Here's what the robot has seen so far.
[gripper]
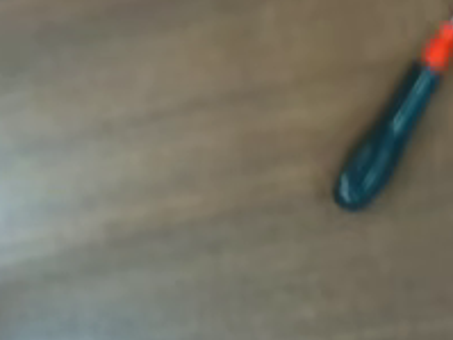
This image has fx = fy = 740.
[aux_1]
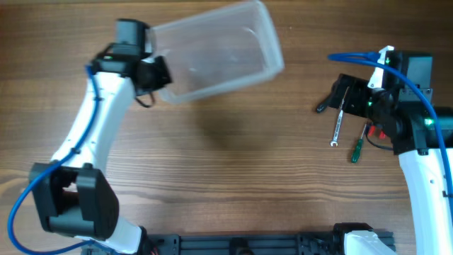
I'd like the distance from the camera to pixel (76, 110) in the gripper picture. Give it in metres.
0.393
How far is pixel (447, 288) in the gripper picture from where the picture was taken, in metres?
0.332
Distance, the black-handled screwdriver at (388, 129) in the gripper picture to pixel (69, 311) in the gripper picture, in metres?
0.180
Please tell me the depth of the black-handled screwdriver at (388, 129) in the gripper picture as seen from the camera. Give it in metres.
0.332
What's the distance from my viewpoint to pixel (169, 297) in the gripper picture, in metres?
0.367
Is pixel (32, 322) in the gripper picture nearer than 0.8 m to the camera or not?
Yep
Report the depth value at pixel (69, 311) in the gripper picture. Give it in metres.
0.379
